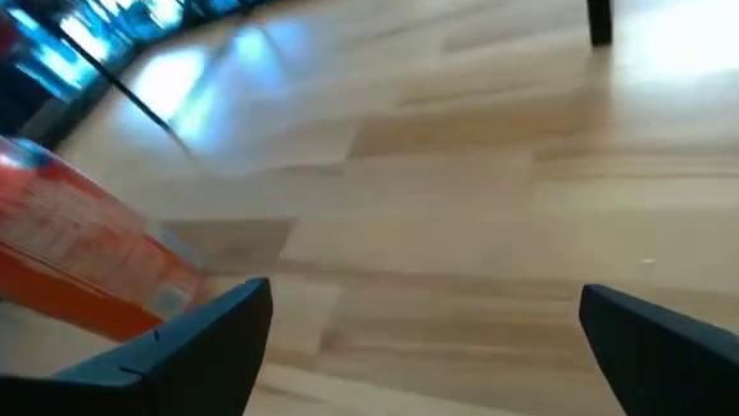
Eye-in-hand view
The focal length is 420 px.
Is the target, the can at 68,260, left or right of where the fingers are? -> left
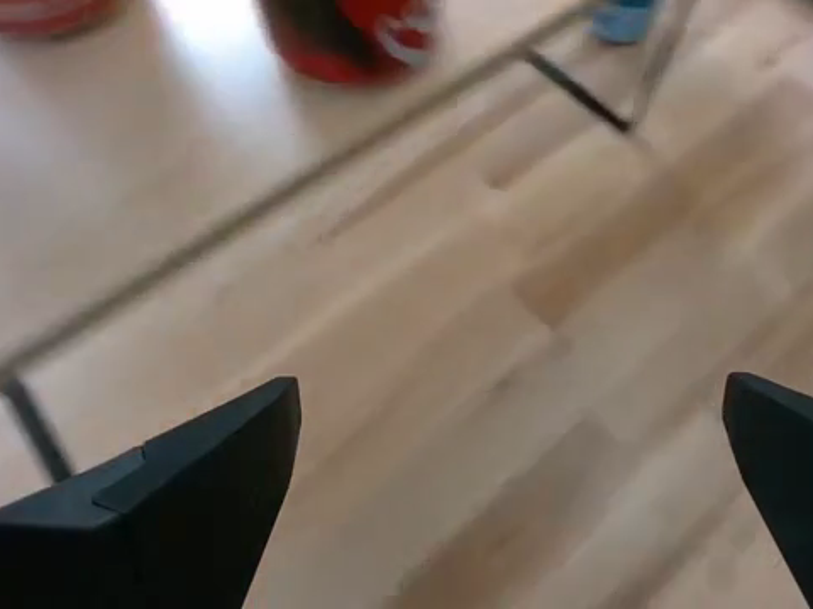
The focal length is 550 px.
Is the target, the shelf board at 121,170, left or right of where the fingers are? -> left
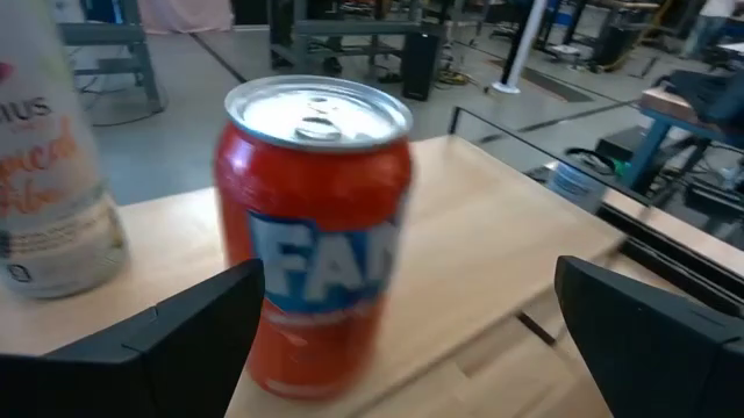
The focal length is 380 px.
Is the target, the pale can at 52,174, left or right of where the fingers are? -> left
